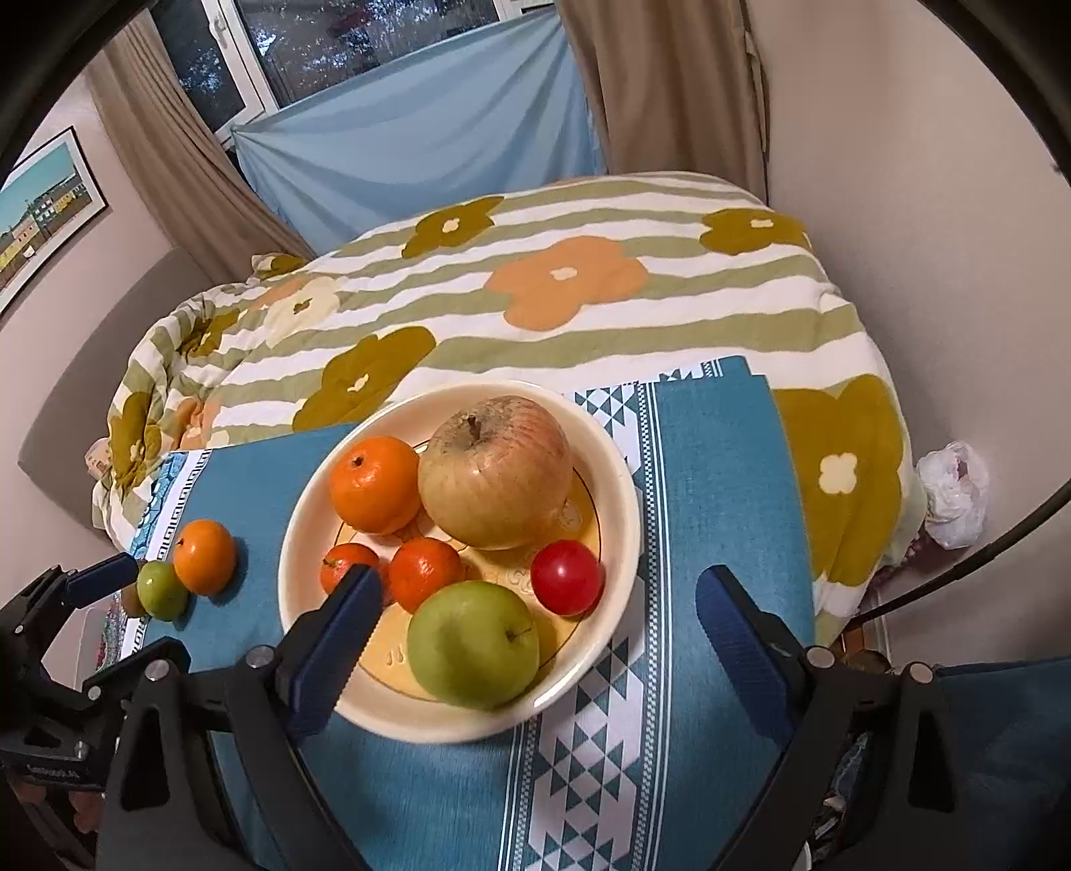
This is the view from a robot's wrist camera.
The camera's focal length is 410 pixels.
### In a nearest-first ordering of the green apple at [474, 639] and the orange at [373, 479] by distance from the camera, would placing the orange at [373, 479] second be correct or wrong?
correct

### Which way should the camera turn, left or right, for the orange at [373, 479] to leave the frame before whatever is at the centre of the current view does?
right

